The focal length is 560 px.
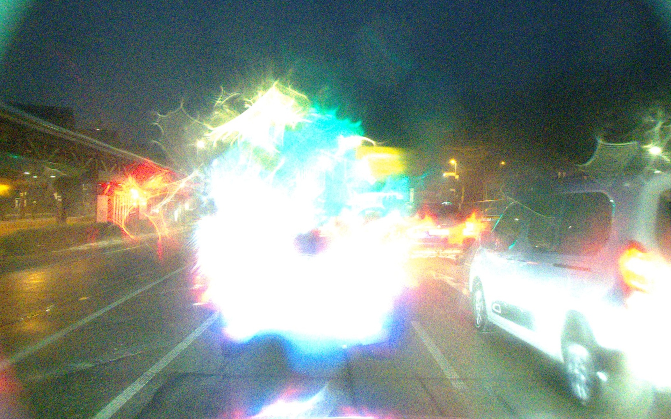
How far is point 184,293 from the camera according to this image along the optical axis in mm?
10108

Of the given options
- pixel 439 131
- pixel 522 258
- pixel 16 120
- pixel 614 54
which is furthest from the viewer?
pixel 439 131

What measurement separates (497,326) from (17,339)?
5617 millimetres

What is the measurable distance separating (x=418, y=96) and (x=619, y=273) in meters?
44.9

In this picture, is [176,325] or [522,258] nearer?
[522,258]

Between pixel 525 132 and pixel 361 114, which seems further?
pixel 361 114

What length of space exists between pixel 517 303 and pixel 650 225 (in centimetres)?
240

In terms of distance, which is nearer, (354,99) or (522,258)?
(522,258)

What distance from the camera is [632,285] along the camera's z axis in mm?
3685

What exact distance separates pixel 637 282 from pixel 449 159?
4341cm

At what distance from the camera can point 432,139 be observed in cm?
4795

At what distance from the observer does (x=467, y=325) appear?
309 inches

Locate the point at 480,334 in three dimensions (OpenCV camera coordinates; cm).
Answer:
(174, 153, 704)

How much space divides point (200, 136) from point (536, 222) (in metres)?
9.73

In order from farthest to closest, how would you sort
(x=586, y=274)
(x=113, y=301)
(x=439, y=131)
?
(x=439, y=131) > (x=113, y=301) > (x=586, y=274)

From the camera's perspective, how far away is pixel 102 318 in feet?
25.2

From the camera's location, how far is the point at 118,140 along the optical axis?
4084cm

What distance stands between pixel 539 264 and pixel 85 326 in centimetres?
559

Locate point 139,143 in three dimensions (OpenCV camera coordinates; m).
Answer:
(-18.01, -5.35, 50.49)

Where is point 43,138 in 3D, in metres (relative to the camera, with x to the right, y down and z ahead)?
(-12.26, -2.64, 23.21)

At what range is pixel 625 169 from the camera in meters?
4.02

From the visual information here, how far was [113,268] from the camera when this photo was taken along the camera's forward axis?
570 inches

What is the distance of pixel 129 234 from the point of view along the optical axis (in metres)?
28.6
